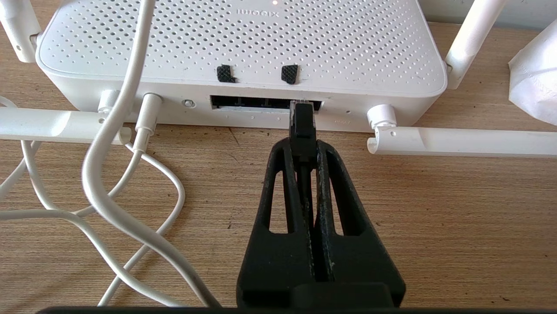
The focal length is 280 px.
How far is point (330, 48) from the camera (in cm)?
14.7
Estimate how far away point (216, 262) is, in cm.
12.6
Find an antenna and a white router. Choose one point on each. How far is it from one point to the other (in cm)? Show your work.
Antenna: pixel (471, 29), depth ~ 14.6 cm
White router: pixel (246, 55), depth ~ 13.8 cm
Gap across the image ~ 11.8 cm
Depth gap = 14.6 - 13.8 = 0.8 cm
Straight-line distance = sqrt(gap across the image**2 + depth gap**2) = sqrt(11.8**2 + 0.8**2) = 11.8 cm
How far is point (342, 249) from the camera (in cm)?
7.6
